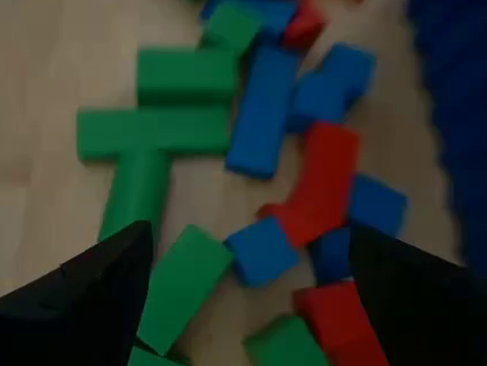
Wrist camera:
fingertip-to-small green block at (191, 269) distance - 3.6 inches
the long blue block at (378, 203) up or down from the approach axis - down
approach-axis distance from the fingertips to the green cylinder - 3.5 inches
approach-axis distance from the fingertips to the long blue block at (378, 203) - 4.3 inches
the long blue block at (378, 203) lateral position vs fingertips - 3.5 inches to the right
